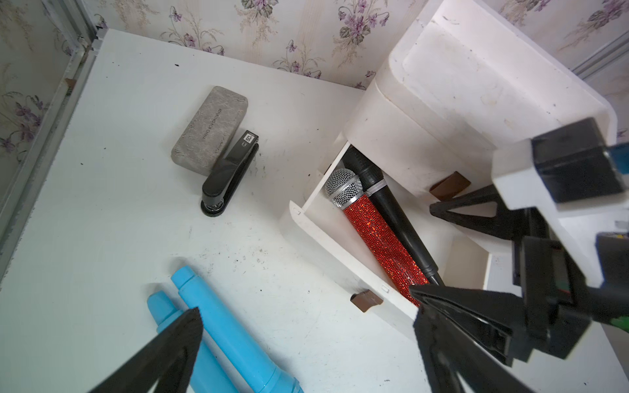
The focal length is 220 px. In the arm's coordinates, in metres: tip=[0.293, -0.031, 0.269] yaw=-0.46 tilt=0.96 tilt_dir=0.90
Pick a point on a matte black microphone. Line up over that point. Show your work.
Matte black microphone: pixel (357, 162)
Where the gripper would land: (259, 313)
Gap right in the picture ≈ 0.109 m
Gap up in the picture ≈ 0.179 m
Picture right, in the arm's axes = (cos(yaw), sin(yaw)) = (cos(-0.46), sin(-0.46)) = (0.896, -0.444)
Picture up, in the arm's axes = (-sin(yaw), cos(yaw)) = (0.444, 0.896)
Move = gap right · picture right + gap up · picture up = 0.109 · (0.896, -0.444) + 0.179 · (0.444, 0.896) = (0.177, 0.112) m
New position = tip + move = (0.293, -0.031) + (0.177, 0.112) = (0.470, 0.081) m
Distance to move = √(0.177² + 0.112²) = 0.209 m
Already lined up (within 0.02 m)? 0.209 ≥ 0.02, so no
